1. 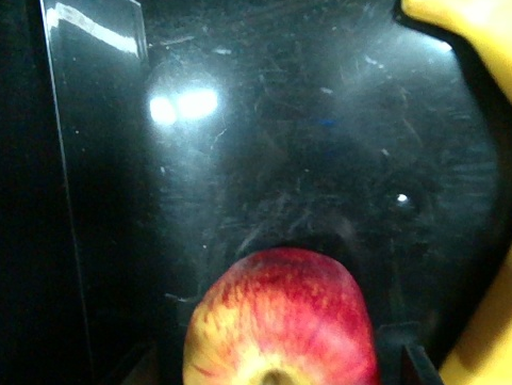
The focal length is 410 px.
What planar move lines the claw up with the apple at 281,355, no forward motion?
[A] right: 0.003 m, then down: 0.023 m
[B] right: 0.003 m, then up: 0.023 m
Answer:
[B] right: 0.003 m, then up: 0.023 m
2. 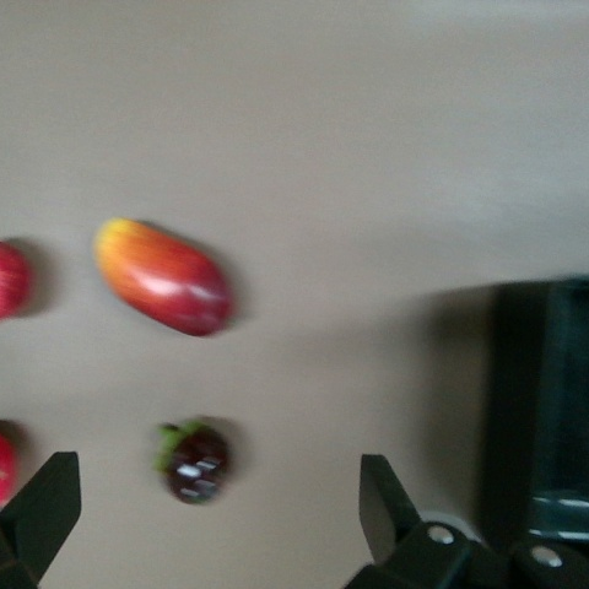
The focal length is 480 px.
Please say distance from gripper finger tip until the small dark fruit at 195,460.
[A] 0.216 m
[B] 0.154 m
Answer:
[A] 0.216 m
